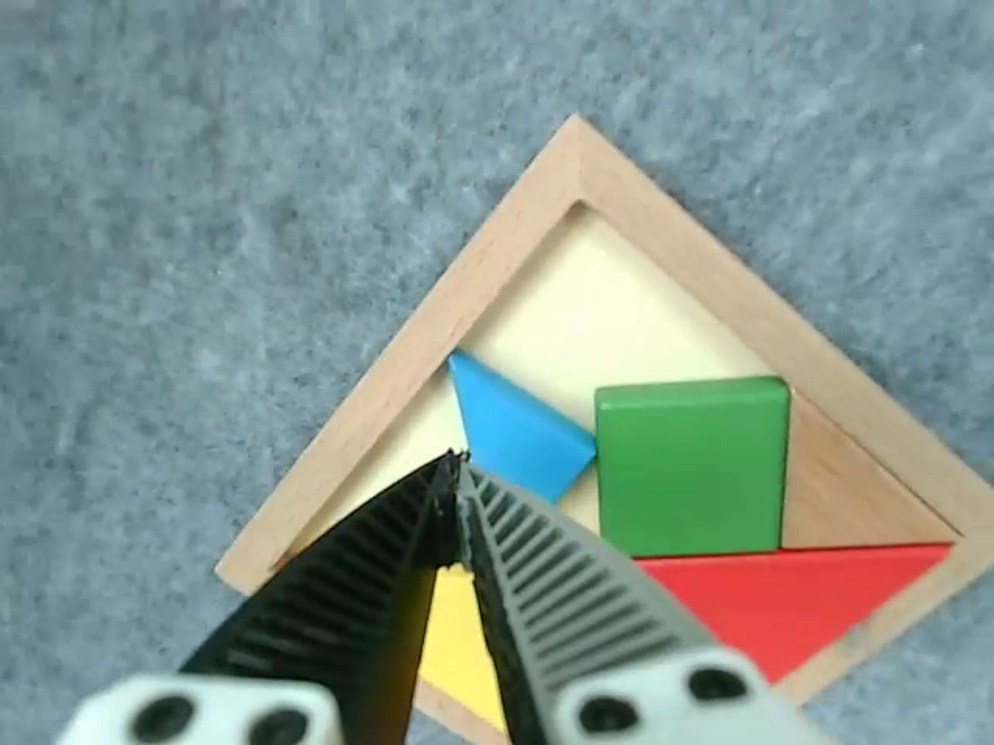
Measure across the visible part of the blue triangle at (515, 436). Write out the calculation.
Real span ≈ 2.8 cm
Edges: (456, 398), (576, 476)
Span in the image = √((576 - 456)² + (476 - 398)²) = 143 px
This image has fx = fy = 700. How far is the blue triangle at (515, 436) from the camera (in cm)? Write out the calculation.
Depth = focal length · real span / span in the image = 700 · 2.8 / 143 = 13.7 cm
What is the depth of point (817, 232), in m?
0.129
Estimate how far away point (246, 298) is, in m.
0.141
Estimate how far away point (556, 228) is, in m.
0.127
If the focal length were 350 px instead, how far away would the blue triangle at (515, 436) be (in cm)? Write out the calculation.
Depth = focal length · real span / span in the image = 350 · 2.8 / 143 = 6.9 cm
